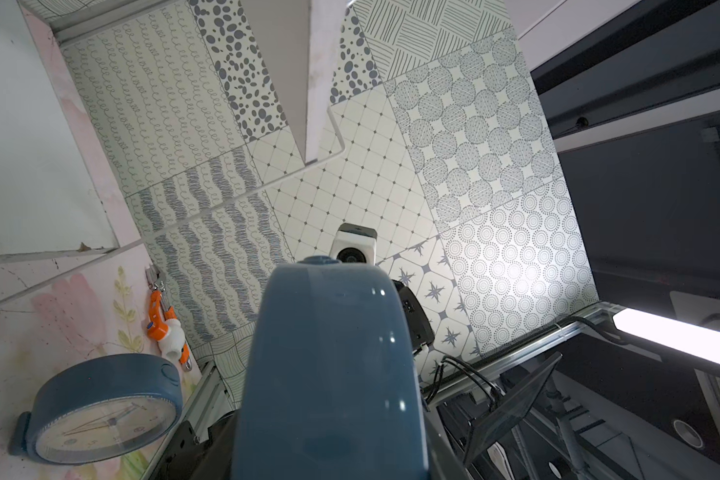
What's the along-axis gap between the gripper tips and the blue clock?
(A) 18.8 centimetres
(B) 27.0 centimetres
(C) 9.1 centimetres
(D) 13.1 centimetres
-> (D)
Give the horizontal offset in the image from the fingertips to the blue clock.
(A) left by 19.0 centimetres
(B) right by 19.0 centimetres
-> (A)
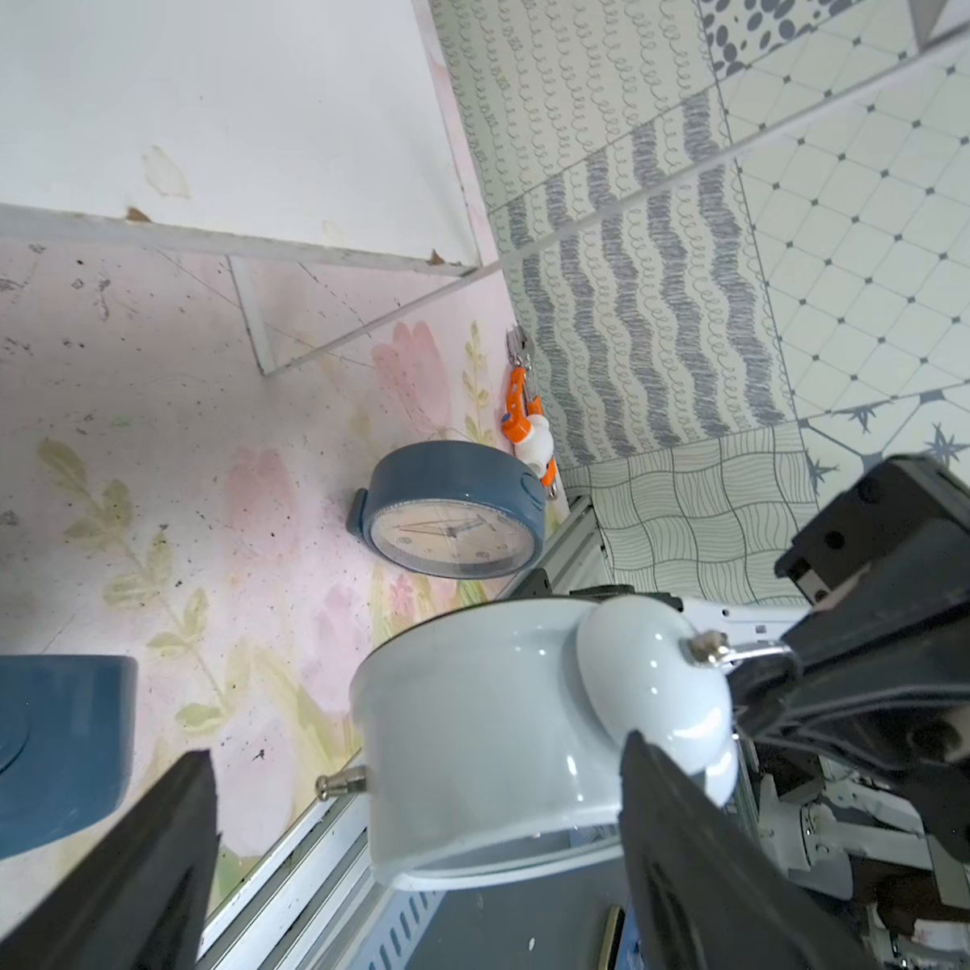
What's the along-axis gap between the gripper tips and the blue clock?
(A) 22.0 centimetres
(B) 35.0 centimetres
-> (A)
Give the horizontal offset in the image from the fingertips to the blue clock. [cm]
-> right by 1.8 centimetres
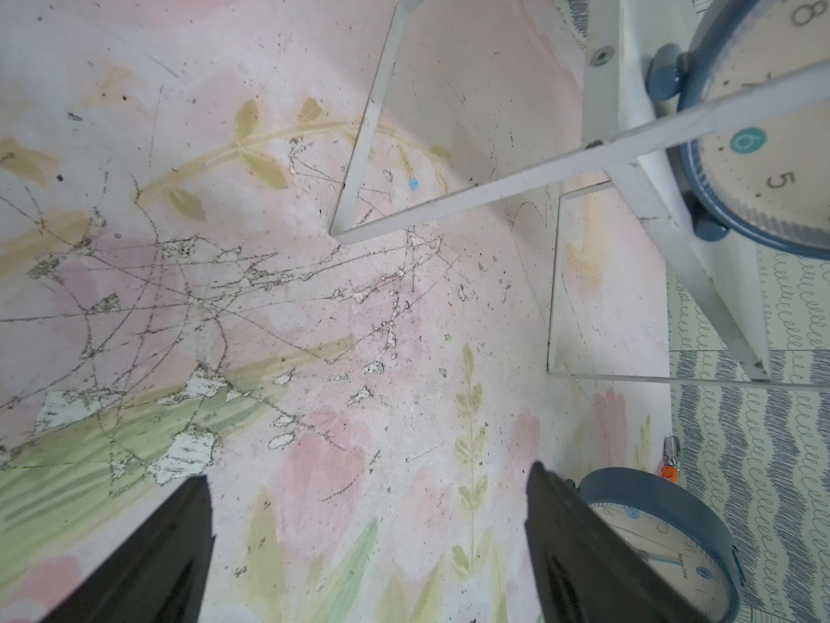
What's the along-axis gap between the gripper tips and the blue clock at pixel [676, 533]?
(A) 12.6 centimetres
(B) 5.9 centimetres
-> (A)
Give the horizontal offset in the image from the fingertips to the blue clock at pixel [676, 533].
(A) right by 23.9 centimetres
(B) left by 23.9 centimetres
-> (A)
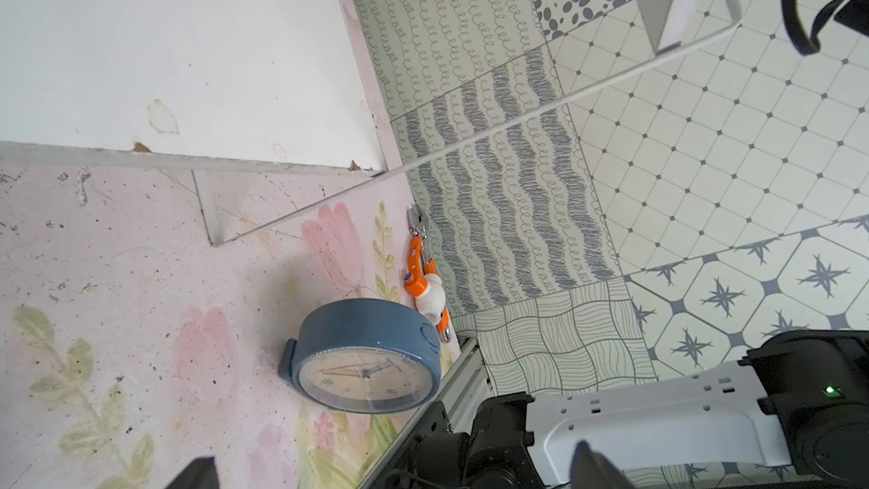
What's the along-axis gap between the gripper tips and the blue clock?
(A) 21.0 centimetres
(B) 10.8 centimetres
-> (A)
Give the horizontal offset in the image from the fingertips to the blue clock.
(A) left by 3.0 centimetres
(B) right by 3.0 centimetres
-> (A)
